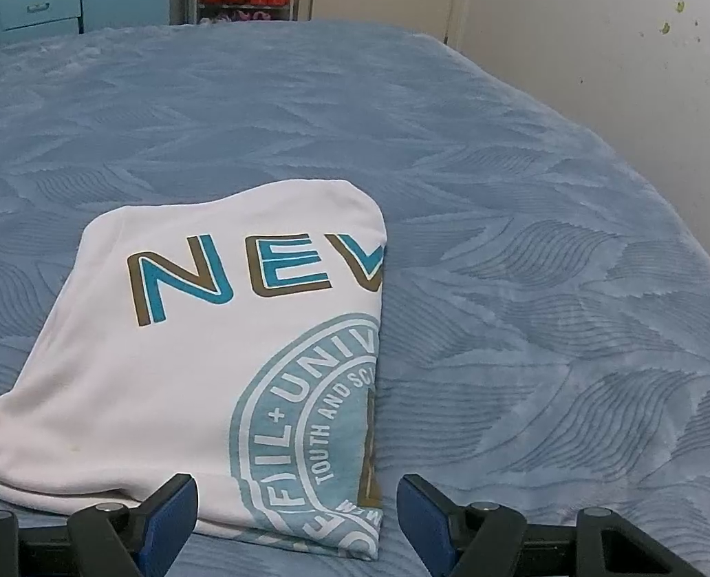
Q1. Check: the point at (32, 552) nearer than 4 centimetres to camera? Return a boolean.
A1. false

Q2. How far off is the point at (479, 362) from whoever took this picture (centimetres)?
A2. 33.1 centimetres

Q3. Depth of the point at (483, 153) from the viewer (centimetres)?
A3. 59.6 centimetres

